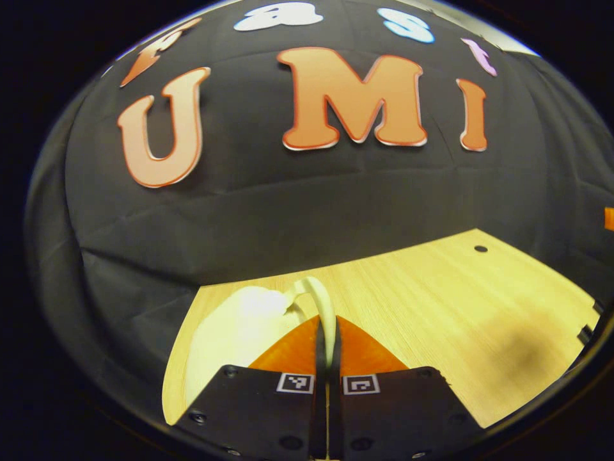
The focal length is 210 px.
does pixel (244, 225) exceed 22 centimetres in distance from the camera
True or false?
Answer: True.
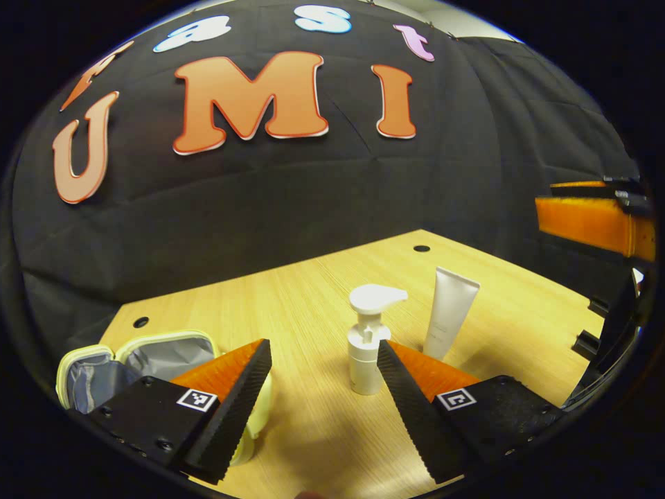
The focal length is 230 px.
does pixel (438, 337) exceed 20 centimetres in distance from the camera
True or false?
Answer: True.
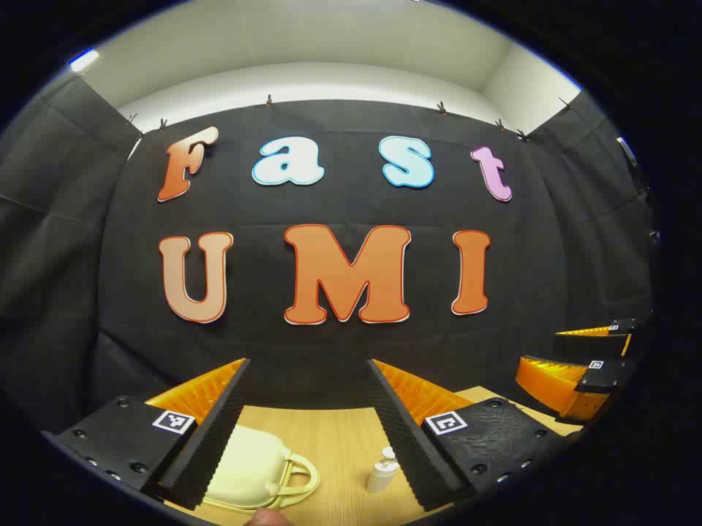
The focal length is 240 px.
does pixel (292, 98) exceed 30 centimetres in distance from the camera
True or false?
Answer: True.
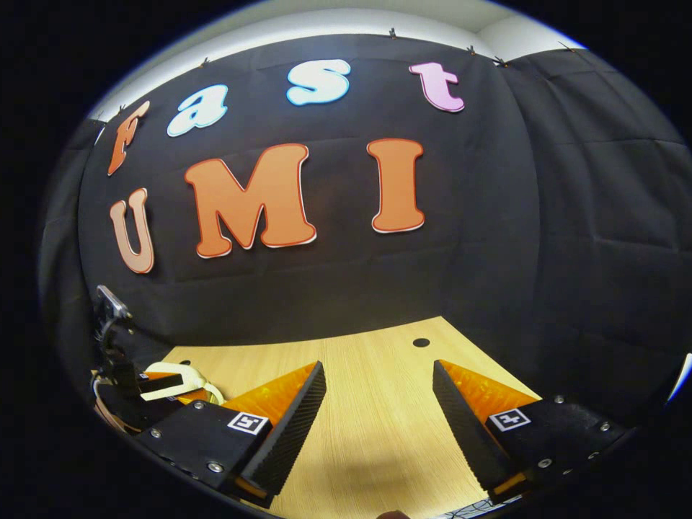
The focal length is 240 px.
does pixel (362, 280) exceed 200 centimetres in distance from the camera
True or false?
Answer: False.
